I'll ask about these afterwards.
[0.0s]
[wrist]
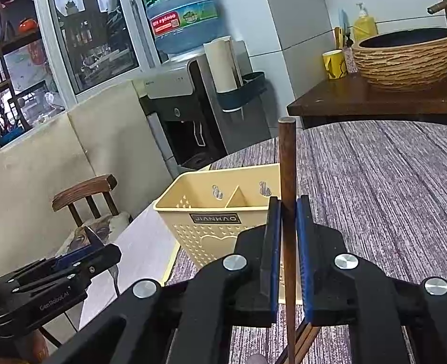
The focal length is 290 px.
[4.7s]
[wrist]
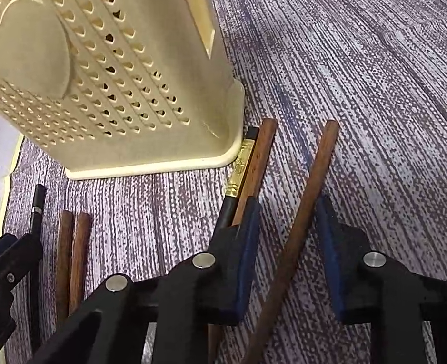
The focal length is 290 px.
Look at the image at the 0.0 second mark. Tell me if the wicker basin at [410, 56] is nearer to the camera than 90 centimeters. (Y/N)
Y.
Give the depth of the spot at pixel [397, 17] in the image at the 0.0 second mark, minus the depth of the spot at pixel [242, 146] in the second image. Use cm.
70.2 centimeters.
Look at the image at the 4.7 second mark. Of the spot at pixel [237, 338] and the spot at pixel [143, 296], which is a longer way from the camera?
The spot at pixel [237, 338].
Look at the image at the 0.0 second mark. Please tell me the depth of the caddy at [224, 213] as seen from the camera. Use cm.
Around 26.0 centimeters.
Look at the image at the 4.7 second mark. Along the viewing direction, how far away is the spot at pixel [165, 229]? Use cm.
Around 14.9 centimeters.
